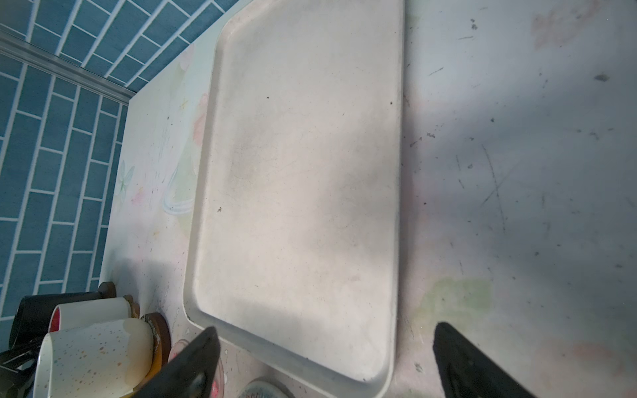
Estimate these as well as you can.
Query: For alignment with the tray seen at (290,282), what lateral step should the arm take in millimeters? Leave out the unit. Positive means right.
Result: -28
Query: Current distance from fingertips to the speckled cream mug seen at (94,360) in millimeters? Leave out the unit.
Result: 331
Query: how far forward along the gripper's axis is the tray relative to the finger tips
Report lengths in millimeters. Leave out the unit.
Result: 93
